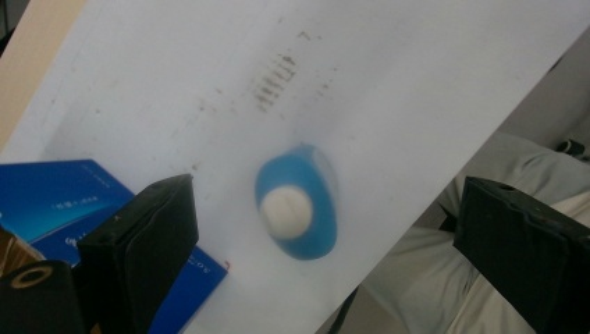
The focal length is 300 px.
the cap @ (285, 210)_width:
3.0 cm
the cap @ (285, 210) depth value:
17.9 cm
